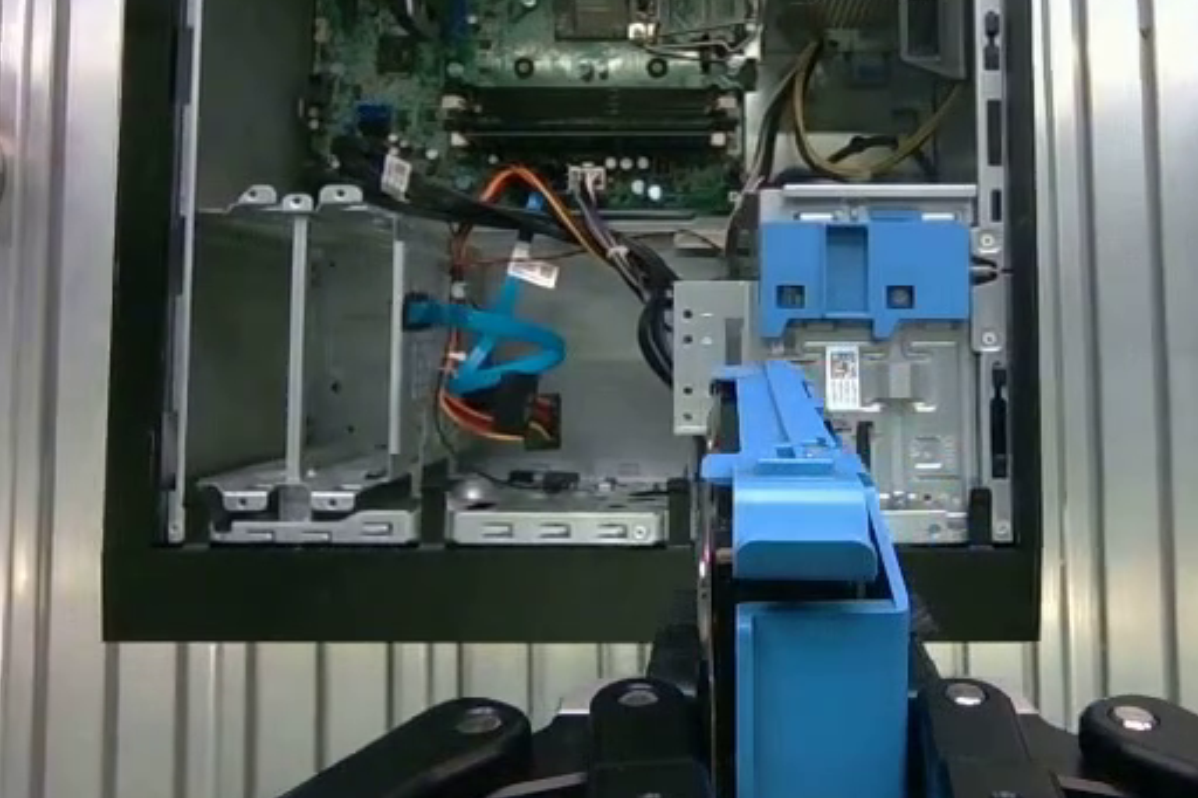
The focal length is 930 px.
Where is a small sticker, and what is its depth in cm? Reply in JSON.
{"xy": [841, 361], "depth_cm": 36.5}
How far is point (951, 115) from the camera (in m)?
0.458
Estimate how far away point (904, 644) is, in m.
0.114
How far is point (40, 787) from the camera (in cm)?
51.3
